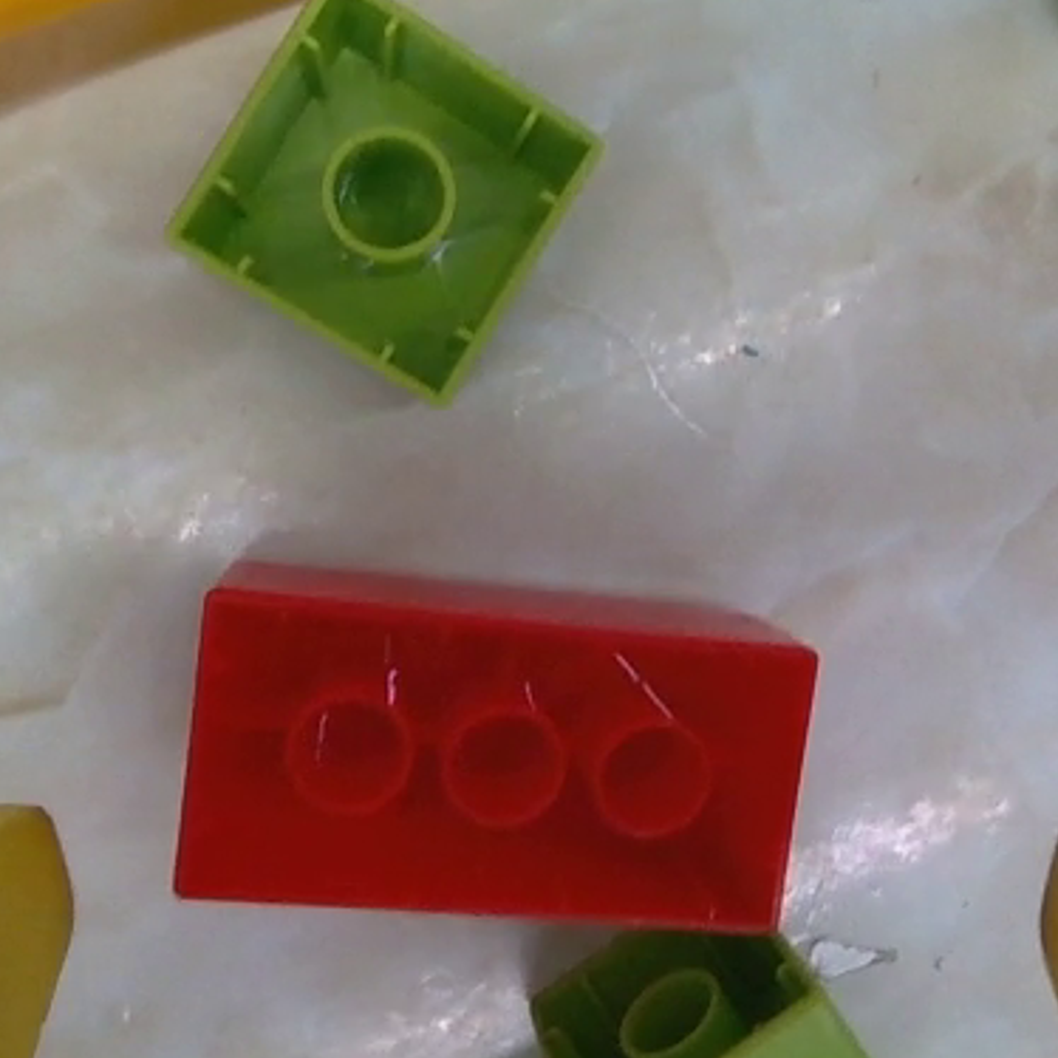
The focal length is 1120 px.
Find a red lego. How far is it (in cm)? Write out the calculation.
Position in the image: (499, 748)
Edge pixels: (190, 727), (798, 785)
Span in pixels = √((798 − 190)² + (785 − 727)²) = 611 px
Actual span ≈ 6.4 cm
Depth = focal length × actual span / span in pixels = 1120 × 6.4 / 611 = 11.7 cm
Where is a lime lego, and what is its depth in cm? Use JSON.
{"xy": [708, 1042], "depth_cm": 11.7}
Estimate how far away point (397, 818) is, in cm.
11.4
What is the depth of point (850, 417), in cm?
14.2
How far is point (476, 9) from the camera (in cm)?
13.2
